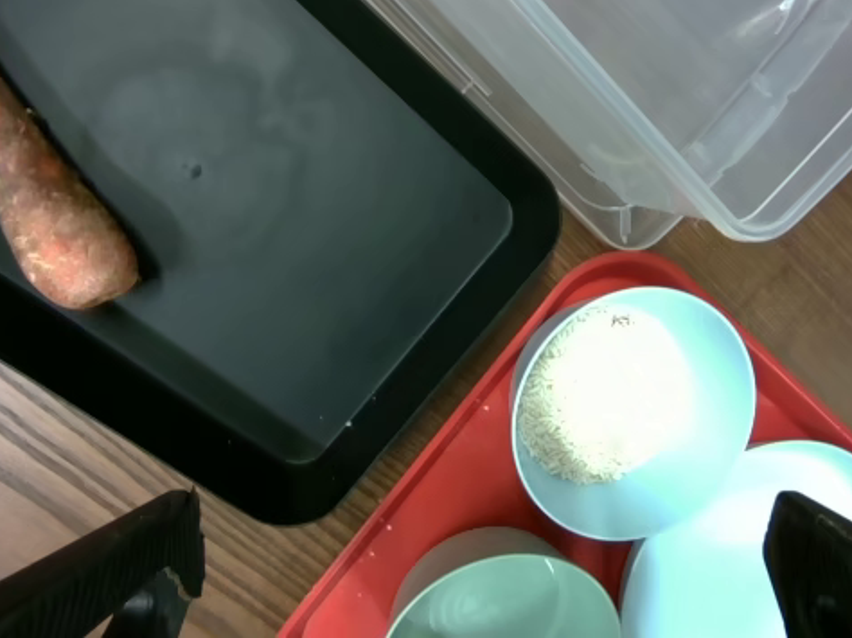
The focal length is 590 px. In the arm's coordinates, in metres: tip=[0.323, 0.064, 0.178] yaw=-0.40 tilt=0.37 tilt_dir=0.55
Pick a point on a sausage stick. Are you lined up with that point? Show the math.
Sausage stick: at (69, 243)
Spot straight below the gripper: (399, 324)
Error right in the picture ≈ -0.122 m
Error up in the picture ≈ 0.040 m
Picture right, in the arm's axes = (cos(yaw), sin(yaw)) = (cos(-0.40), sin(-0.40)) = (0.921, -0.389)
Picture up, in the arm's axes = (-sin(yaw), cos(yaw)) = (0.389, 0.921)
Move = error right × picture right + error up × picture up = -0.122 × (0.921, -0.389) + 0.040 × (0.389, 0.921) = (-0.097, 0.084) m
Goal = tip + move = (0.323, 0.064) + (-0.097, 0.084) = (0.226, 0.148) m
Distance to move = √((-0.097)² + 0.084²) = 0.128 m
Lined up (within 0.02 m)? 0.128 ≥ 0.02, so no
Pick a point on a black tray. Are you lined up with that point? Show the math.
Black tray: at (340, 223)
Spot straight below the gripper: (399, 324)
Error right in the picture ≈ -0.026 m
Error up in the picture ≈ 0.046 m
Picture right, in the arm's axes = (cos(yaw), sin(yaw)) = (cos(-0.40), sin(-0.40)) = (0.921, -0.389)
Picture up, in the arm's axes = (-sin(yaw), cos(yaw)) = (0.389, 0.921)
Move = error right × picture right + error up × picture up = -0.026 × (0.921, -0.389) + 0.046 × (0.389, 0.921) = (-0.006, 0.052) m
Goal = tip + move = (0.323, 0.064) + (-0.006, 0.052) = (0.317, 0.116) m
Distance to move = √((-0.006)² + 0.052²) = 0.052 m
Lined up (within 0.02 m)? 0.052 ≥ 0.02, so no
